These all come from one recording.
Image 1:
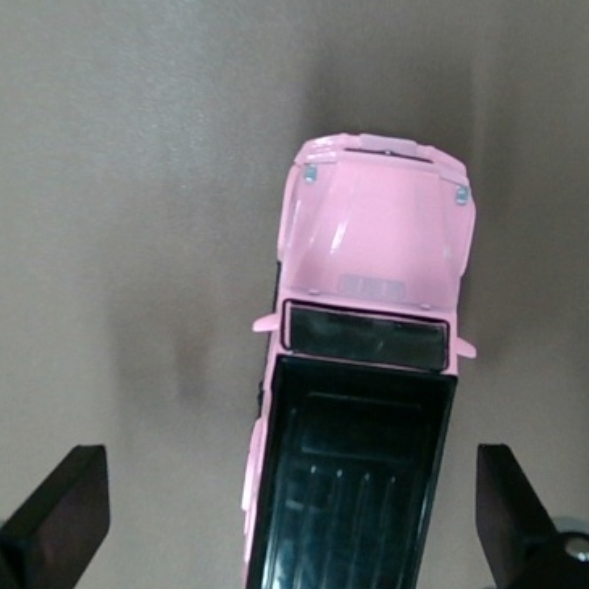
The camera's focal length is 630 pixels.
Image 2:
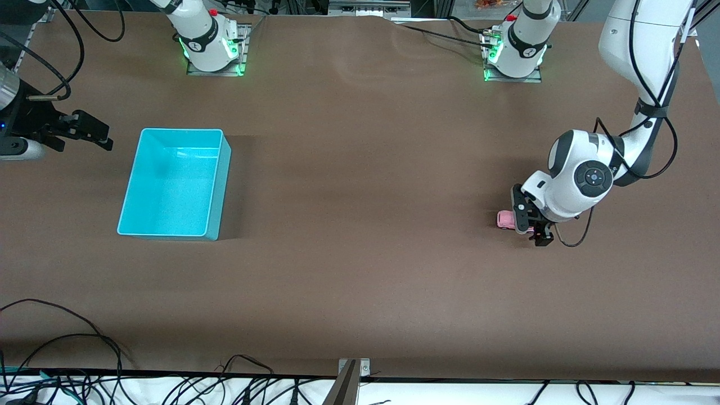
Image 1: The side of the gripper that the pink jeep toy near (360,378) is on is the right.
